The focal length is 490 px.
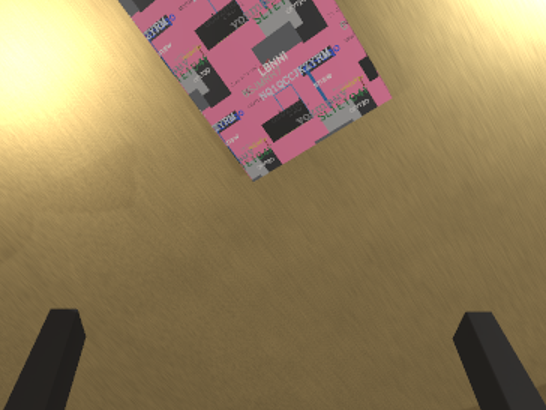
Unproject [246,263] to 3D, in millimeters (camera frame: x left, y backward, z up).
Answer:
(24, -439, -53)

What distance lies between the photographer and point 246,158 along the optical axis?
0.370 meters

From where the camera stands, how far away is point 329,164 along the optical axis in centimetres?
38.9

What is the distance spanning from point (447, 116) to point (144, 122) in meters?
0.231

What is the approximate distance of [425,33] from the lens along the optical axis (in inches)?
13.37

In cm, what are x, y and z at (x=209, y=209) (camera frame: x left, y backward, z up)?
(5.5, -41.8, -0.4)

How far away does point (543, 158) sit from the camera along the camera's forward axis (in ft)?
1.219

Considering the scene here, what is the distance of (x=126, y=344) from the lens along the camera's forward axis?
0.499 m

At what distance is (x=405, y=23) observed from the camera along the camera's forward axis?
1.107ft

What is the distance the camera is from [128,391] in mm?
531

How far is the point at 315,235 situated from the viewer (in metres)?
0.419

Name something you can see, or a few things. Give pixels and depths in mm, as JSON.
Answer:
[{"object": "book", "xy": [249, 33], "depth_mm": 329}]
